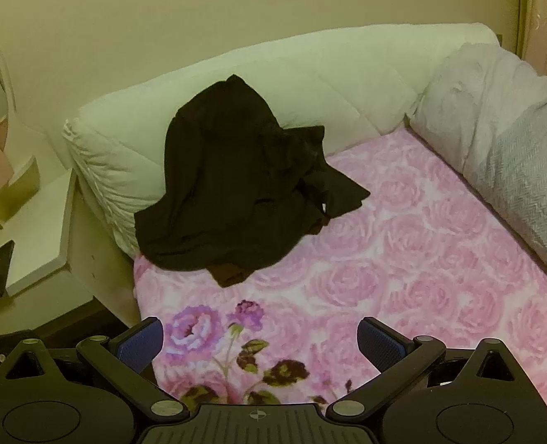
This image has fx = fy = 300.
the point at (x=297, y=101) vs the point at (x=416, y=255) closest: the point at (x=416, y=255)
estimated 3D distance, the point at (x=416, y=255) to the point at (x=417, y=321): 133 mm
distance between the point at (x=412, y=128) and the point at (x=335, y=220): 392 mm
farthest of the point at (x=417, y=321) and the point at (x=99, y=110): the point at (x=99, y=110)
